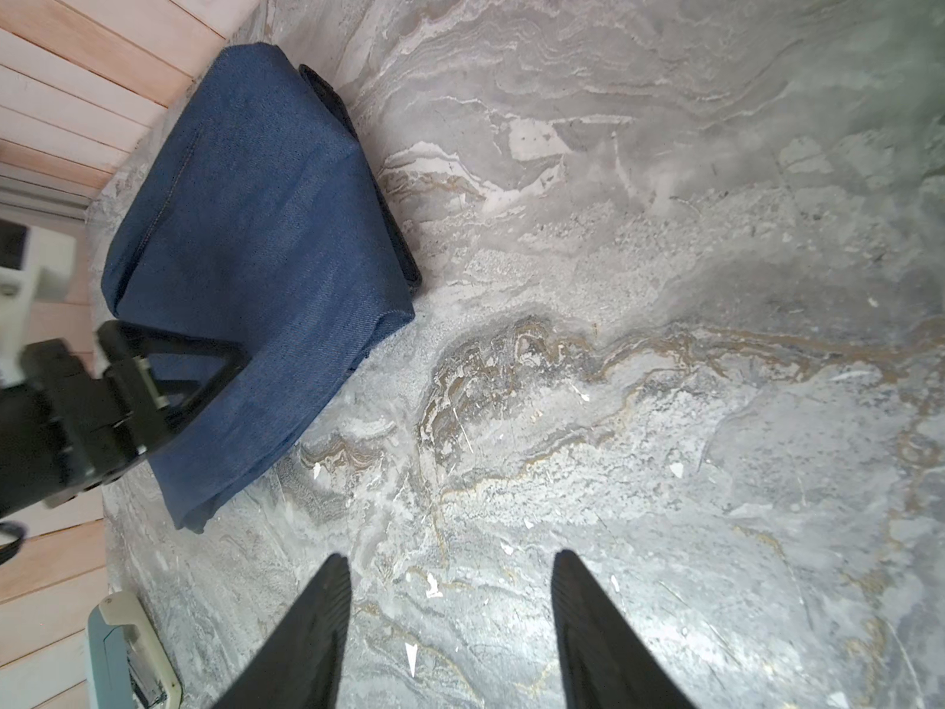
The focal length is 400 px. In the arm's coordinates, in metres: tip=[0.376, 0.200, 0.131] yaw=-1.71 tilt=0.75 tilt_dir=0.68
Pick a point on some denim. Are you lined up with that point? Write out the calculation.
Denim: at (252, 252)
Where the gripper would land, going straight down: (591, 467)
Offset right in the picture: about -0.221 m
Offset up in the picture: about 0.116 m
Picture right, in the arm's axes = (cos(yaw), sin(yaw)) = (cos(-1.71), sin(-1.71)) = (-0.139, -0.990)
Picture up, in the arm's axes = (-sin(yaw), cos(yaw)) = (0.990, -0.139)
Move = offset right * picture right + offset up * picture up = -0.221 * (-0.139, -0.990) + 0.116 * (0.990, -0.139) = (0.146, 0.203) m
Target = tip + move = (0.376, 0.200) + (0.146, 0.203) = (0.522, 0.403) m
Distance to move = sqrt(0.146^2 + 0.203^2) = 0.250 m
Lined up (within 0.02 m)? 0.250 >= 0.02, so no
